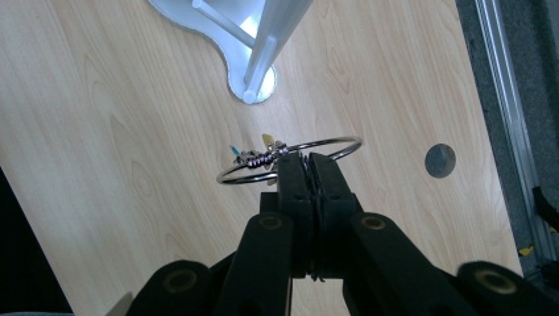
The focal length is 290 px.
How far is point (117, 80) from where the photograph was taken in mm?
324

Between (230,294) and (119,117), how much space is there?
0.336m

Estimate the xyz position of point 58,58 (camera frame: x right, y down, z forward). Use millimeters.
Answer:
(-242, -109, 312)

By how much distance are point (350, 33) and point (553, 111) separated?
50.70 inches

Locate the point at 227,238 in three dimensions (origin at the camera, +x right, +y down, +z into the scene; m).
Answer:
(-0.065, 0.103, 0.362)

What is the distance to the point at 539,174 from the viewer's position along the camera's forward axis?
3.849ft

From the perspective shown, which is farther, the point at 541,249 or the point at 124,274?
the point at 541,249

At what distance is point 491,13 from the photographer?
1066 mm

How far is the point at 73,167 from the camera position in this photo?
32.3cm

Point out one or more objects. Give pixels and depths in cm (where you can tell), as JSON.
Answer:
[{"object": "post", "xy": [274, 33], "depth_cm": 15.6}, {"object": "metal key ring", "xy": [260, 159]}]

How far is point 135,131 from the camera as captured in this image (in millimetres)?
332

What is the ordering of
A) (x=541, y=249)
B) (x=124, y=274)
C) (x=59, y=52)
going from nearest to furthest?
(x=59, y=52) < (x=124, y=274) < (x=541, y=249)

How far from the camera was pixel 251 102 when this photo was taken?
345mm

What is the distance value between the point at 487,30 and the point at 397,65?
0.993 m

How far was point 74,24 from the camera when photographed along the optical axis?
312mm

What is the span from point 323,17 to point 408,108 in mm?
165

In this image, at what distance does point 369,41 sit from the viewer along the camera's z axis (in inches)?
14.61
